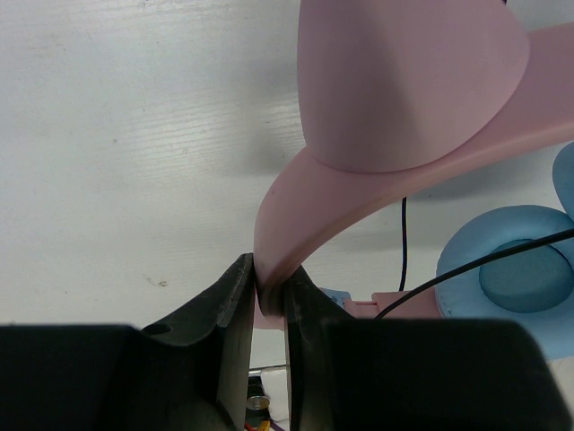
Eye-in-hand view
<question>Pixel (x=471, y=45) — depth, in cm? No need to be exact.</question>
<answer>8 centimeters</answer>
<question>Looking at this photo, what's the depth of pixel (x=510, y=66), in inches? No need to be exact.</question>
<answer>3 inches</answer>
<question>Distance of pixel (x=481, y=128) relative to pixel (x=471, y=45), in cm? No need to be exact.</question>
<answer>2 centimeters</answer>
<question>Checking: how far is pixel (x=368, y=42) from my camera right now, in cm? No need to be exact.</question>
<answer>9 centimeters</answer>
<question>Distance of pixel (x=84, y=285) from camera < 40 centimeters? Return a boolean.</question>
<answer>true</answer>
